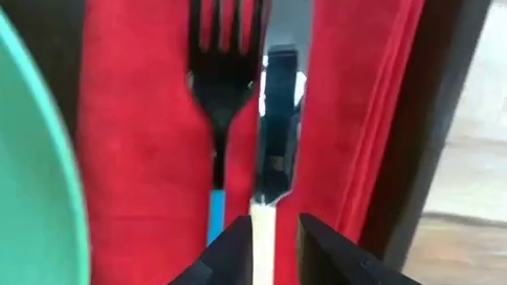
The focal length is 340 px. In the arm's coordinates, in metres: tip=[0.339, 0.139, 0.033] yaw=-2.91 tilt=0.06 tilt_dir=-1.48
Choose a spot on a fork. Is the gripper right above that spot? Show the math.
Fork: pixel (223, 74)
Where the gripper would land: (265, 191)
Offset right in the picture ≈ -0.017 m
Offset up in the picture ≈ 0.046 m
Picture right, in the arm's axes = (cos(yaw), sin(yaw)) = (cos(-2.91), sin(-2.91)) = (-0.973, -0.230)
Picture up, in the arm's axes = (-sin(yaw), cos(yaw)) = (0.230, -0.973)
Move = offset right × picture right + offset up × picture up = -0.017 × (-0.973, -0.230) + 0.046 × (0.230, -0.973) = (0.027, -0.041) m
Goal = tip + move = (0.339, 0.139) + (0.027, -0.041) = (0.366, 0.098) m
Length of the move = √(0.027² + (-0.041)²) = 0.049 m
Lined up (within 0.02 m)? 0.049 ≥ 0.02, so no
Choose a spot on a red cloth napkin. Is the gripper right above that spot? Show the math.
Red cloth napkin: pixel (144, 136)
Where the gripper would land: (265, 191)
Offset right in the picture ≈ -0.049 m
Offset up in the picture ≈ 0.022 m
Picture right, in the arm's axes = (cos(yaw), sin(yaw)) = (cos(-2.91), sin(-2.91)) = (-0.973, -0.230)
Picture up, in the arm's axes = (-sin(yaw), cos(yaw)) = (0.230, -0.973)
Move = offset right × picture right + offset up × picture up = -0.049 × (-0.973, -0.230) + 0.022 × (0.230, -0.973) = (0.053, -0.010) m
Goal = tip + move = (0.339, 0.139) + (0.053, -0.010) = (0.392, 0.129) m
Length of the move = √(0.053² + (-0.010)²) = 0.054 m
Lined up (within 0.02 m)? 0.054 ≥ 0.02, so no
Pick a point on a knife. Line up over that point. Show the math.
Knife: pixel (290, 18)
Where the gripper would land: (265, 191)
Offset right in the picture ≈ 0.007 m
Offset up in the picture ≈ 0.066 m
Picture right, in the arm's axes = (cos(yaw), sin(yaw)) = (cos(-2.91), sin(-2.91)) = (-0.973, -0.230)
Picture up, in the arm's axes = (-sin(yaw), cos(yaw)) = (0.230, -0.973)
Move = offset right × picture right + offset up × picture up = 0.007 × (-0.973, -0.230) + 0.066 × (0.230, -0.973) = (0.008, -0.066) m
Goal = tip + move = (0.339, 0.139) + (0.008, -0.066) = (0.347, 0.073) m
Length of the move = √(0.008² + (-0.066)²) = 0.066 m
Lined up before moving (within 0.02 m)? 0.066 ≥ 0.02, so no
